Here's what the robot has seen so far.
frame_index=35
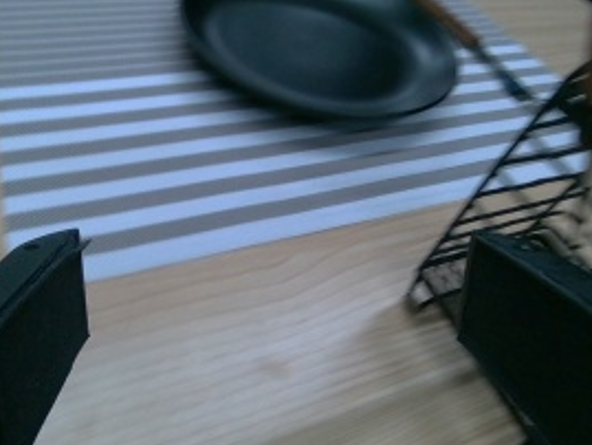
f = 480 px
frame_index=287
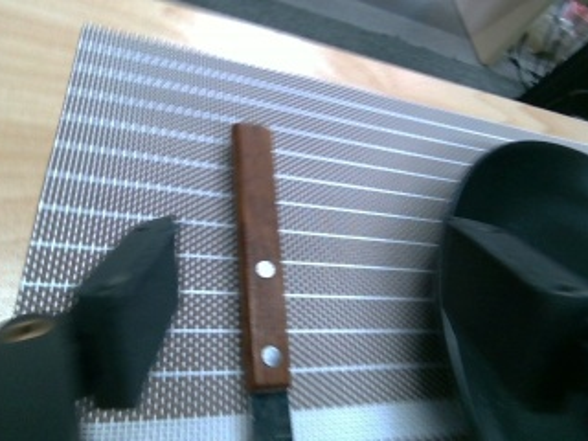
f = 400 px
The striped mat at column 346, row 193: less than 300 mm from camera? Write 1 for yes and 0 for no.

1

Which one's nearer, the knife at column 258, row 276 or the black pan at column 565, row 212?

knife

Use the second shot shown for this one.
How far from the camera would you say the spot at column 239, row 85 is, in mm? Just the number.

180

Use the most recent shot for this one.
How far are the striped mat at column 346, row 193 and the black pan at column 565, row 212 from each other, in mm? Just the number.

122

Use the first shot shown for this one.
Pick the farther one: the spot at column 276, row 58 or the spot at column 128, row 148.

spot at column 276, row 58

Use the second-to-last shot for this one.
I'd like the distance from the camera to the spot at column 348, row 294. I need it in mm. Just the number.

244

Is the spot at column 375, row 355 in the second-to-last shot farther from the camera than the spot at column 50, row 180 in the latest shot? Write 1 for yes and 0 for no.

1

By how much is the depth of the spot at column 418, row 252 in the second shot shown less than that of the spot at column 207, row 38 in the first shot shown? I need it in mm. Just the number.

160

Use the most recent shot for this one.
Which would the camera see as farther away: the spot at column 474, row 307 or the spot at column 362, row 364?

spot at column 362, row 364

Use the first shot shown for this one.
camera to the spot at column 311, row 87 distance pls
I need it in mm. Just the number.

341

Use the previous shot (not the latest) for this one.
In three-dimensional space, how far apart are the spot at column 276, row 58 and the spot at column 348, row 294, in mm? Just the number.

195

